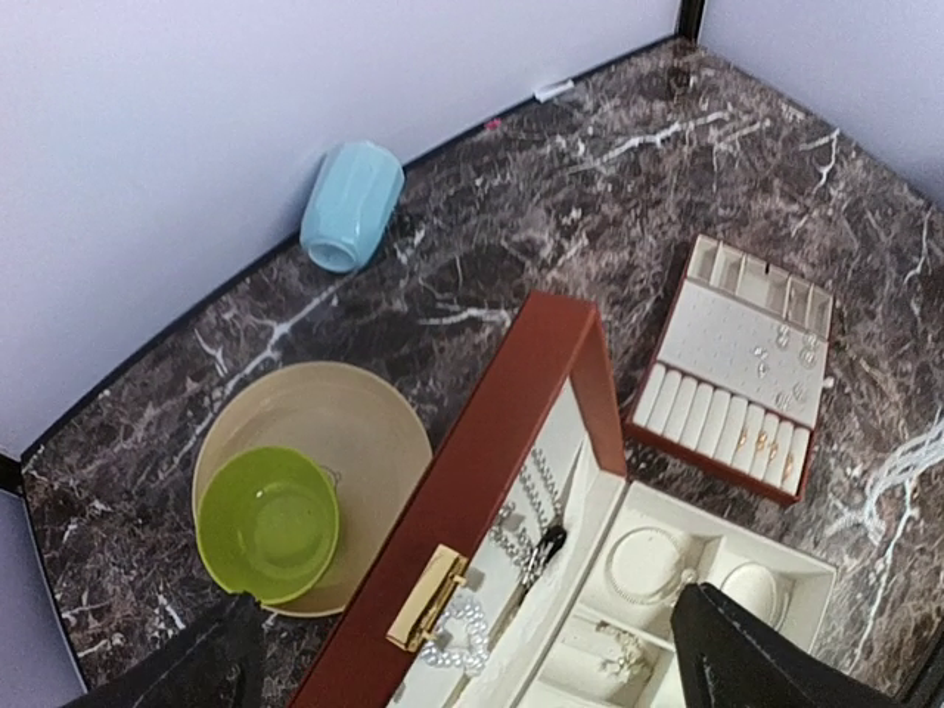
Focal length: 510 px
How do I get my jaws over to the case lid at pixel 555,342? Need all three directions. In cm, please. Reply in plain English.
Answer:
3.0 centimeters right, 2.1 centimeters up and 9.8 centimeters forward from the fingertips.
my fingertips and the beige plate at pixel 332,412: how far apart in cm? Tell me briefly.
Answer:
I'd put it at 32.6 centimeters.
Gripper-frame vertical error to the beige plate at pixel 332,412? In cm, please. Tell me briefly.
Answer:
Go 11.7 centimeters down.
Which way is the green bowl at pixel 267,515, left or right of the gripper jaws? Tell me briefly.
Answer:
Looks like left.
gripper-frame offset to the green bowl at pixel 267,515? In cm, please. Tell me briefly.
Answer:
You'd move 15.0 centimeters left, 16.8 centimeters down and 21.2 centimeters forward.
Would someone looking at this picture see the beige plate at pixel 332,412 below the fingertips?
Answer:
No.
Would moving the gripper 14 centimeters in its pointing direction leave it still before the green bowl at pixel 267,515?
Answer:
Yes.
